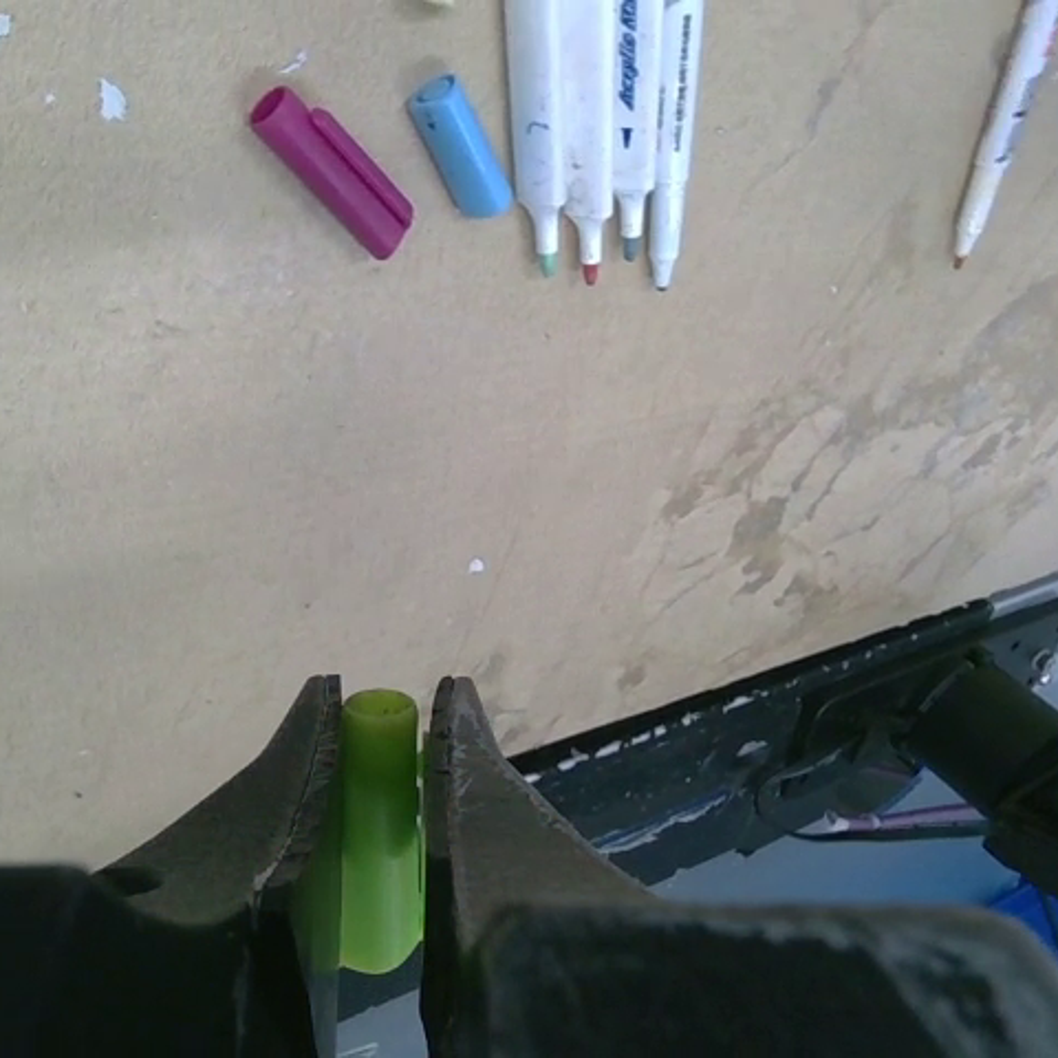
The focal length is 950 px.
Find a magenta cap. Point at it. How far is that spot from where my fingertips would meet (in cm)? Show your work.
Where the fingertips would meet: pixel (404, 693), depth ≈ 14.8 cm
Magenta cap: pixel (298, 131), depth ≈ 18.7 cm
Forward = object depth - fingertip depth = 18.7 - 14.8 = 3.9 cm
Right of the fingertips ≈ -2.3 cm
Down from the fingertips ≈ -10.5 cm
Straight-line distance = √(forward² + right² + down²) = √(3.9² + (-2.3)² + (-10.5)²) = 11.4 cm
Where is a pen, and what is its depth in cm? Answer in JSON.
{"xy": [1032, 49], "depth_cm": 28.0}
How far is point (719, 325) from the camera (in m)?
0.287
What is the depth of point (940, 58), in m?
0.269
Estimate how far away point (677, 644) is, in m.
0.374
